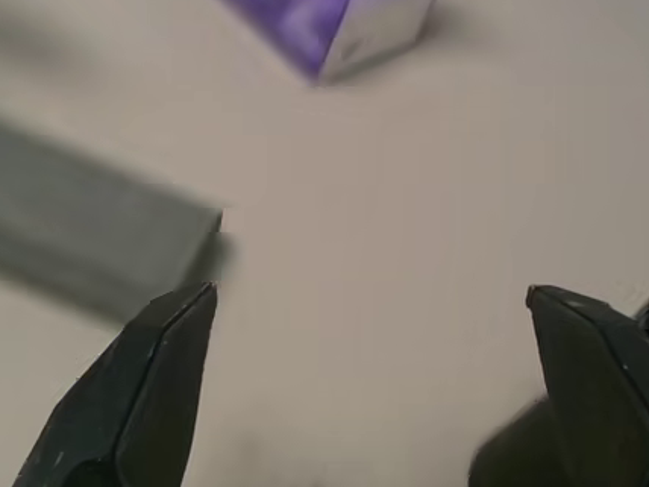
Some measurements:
[INFO] more distant: the point at [592, 81] or the point at [70, 113]: The point at [592, 81]
[INFO] the point at [481, 8] camera distance: 46 centimetres
[INFO] measured depth of the point at [266, 178]: 29 centimetres
